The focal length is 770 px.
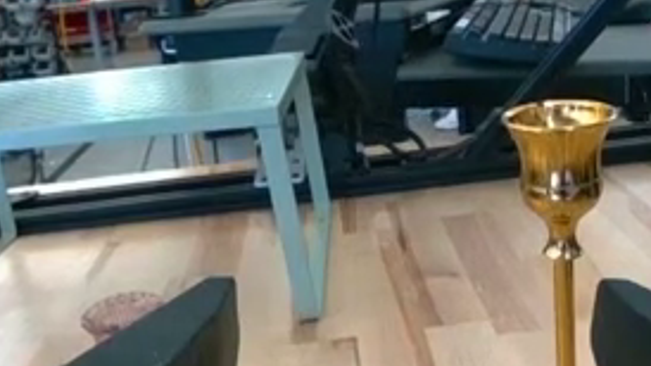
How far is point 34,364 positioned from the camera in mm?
550

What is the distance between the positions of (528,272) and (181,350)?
0.543 meters

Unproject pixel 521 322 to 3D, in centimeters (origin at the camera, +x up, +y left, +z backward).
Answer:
(-9.6, -13.6, -52.8)

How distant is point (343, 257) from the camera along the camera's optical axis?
2.164 feet

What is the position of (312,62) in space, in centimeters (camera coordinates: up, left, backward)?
(11.8, 1.2, -75.6)

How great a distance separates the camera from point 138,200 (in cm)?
82.4

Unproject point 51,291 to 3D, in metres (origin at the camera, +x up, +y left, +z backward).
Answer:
(-0.091, 0.230, -0.654)

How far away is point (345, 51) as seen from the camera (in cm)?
78.4

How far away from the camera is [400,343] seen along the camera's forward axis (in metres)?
0.525

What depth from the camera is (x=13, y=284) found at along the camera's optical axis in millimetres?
678

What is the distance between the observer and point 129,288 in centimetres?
64.3

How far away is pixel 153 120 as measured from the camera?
0.510 metres

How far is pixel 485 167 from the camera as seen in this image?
83.9 cm

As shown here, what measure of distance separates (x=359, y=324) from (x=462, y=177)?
1.074 feet
